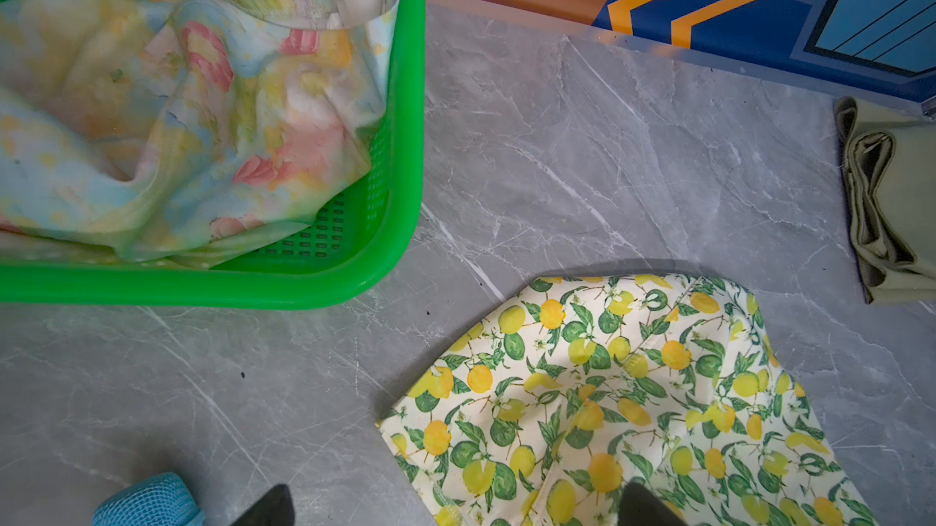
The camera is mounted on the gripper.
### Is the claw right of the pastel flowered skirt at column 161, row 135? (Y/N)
Y

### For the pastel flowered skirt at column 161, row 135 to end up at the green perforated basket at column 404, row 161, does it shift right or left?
right

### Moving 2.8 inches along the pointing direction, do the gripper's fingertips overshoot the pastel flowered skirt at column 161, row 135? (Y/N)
N

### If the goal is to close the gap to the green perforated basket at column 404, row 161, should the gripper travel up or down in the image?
up

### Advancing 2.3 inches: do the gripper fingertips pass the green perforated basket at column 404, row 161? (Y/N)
N

